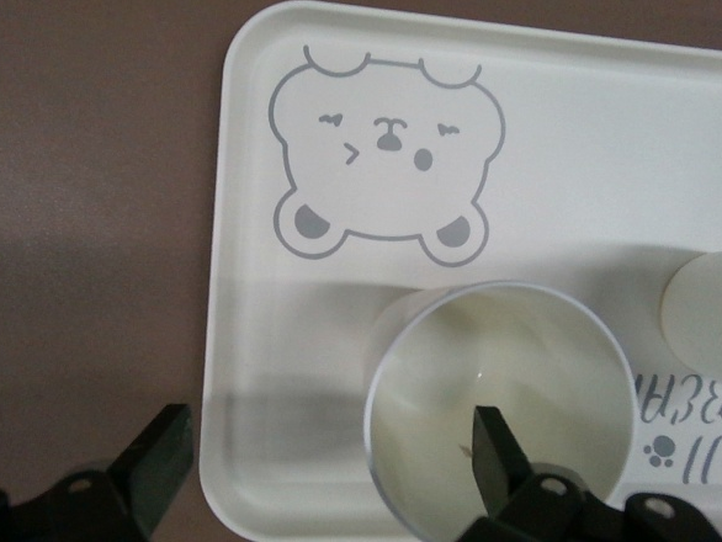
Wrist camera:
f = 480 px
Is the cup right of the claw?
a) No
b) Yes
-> b) Yes
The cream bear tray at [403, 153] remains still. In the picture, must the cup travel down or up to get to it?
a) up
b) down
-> a) up
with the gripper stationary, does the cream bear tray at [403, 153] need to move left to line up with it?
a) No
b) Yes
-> b) Yes
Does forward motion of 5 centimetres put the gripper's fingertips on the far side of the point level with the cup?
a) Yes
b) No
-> a) Yes
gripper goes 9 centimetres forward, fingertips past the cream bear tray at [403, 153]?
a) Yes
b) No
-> a) Yes
